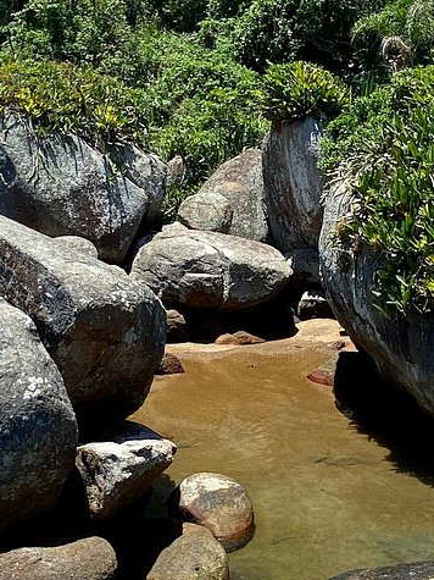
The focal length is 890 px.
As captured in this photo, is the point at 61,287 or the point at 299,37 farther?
the point at 299,37

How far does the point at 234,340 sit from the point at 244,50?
31.7ft

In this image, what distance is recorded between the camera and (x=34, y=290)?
723 centimetres

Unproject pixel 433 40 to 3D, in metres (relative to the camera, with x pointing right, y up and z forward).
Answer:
(4.37, 5.02, 17.69)

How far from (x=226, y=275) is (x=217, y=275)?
0.12 meters

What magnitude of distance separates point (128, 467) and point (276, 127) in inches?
288

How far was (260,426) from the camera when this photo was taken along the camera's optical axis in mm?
9693

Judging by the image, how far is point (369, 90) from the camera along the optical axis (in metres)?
14.2

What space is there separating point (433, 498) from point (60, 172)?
24.1ft

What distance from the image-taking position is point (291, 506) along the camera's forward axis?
7872 millimetres

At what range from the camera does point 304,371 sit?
37.2 feet

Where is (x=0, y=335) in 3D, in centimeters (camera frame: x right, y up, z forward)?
(-155, -32, 644)

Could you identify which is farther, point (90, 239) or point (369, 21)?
point (369, 21)

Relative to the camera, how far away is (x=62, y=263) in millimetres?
7435

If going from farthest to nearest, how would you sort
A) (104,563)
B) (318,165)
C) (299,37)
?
(299,37), (318,165), (104,563)

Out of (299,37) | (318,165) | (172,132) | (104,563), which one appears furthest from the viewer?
(299,37)

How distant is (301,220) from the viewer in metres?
13.2

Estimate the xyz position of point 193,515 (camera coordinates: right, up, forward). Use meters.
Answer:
(-0.19, -1.87, 7.48)

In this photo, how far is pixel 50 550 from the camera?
613 centimetres

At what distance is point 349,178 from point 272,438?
9.79 feet

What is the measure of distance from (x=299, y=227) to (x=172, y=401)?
3.98 meters

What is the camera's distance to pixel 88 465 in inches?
273

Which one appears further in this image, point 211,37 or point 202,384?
point 211,37
